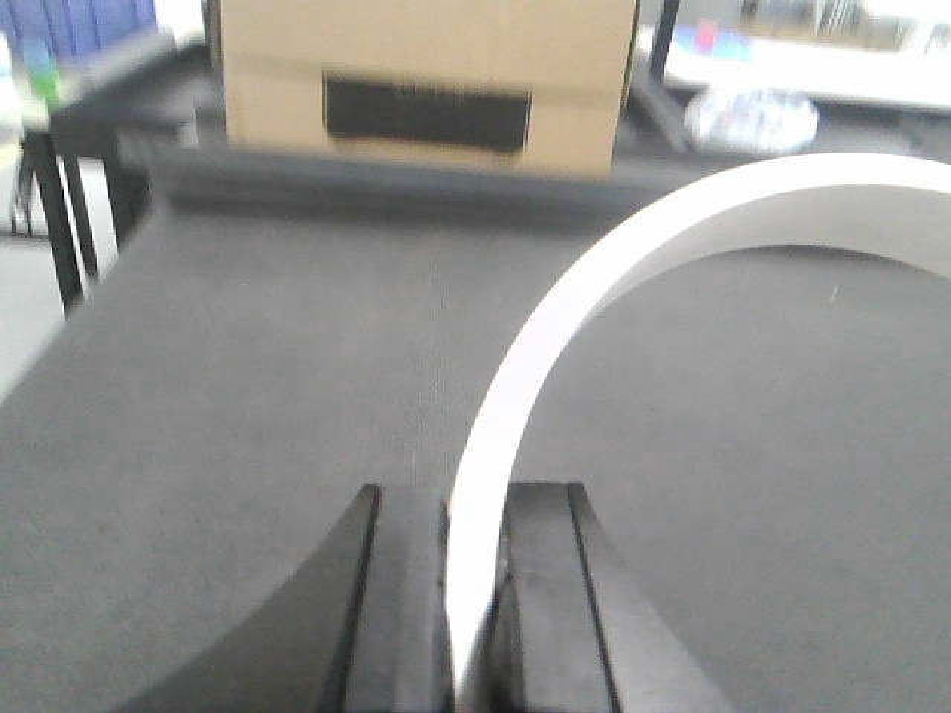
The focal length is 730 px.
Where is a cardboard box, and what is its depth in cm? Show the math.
Pixel: (494, 85)
Opposite edges: (226, 88), (623, 88)
Size in pixels = 623 - 226 = 397 px
Physical size ≈ 46.4 cm
Distance from the camera = focal length * physical size / size in pixels = 730 * 46.4 / 397 = 85.3 cm
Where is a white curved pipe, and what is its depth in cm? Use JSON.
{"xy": [883, 207], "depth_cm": 13.6}
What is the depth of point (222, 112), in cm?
107.4
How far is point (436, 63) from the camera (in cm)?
84.5
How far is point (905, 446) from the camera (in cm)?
63.3
